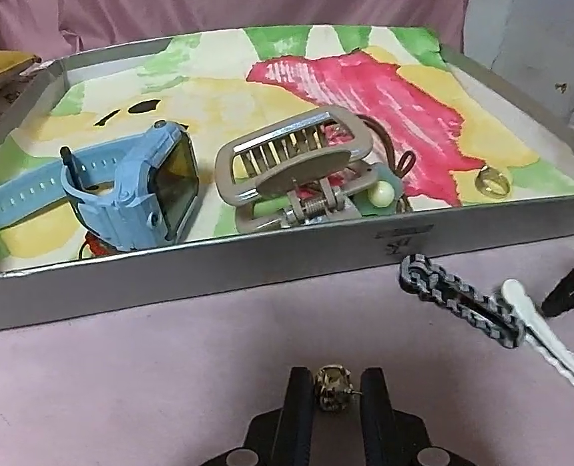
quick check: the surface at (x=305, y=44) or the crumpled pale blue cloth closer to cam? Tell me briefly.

I don't see a crumpled pale blue cloth.

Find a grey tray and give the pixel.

(x=182, y=273)

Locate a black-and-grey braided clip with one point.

(x=456, y=300)

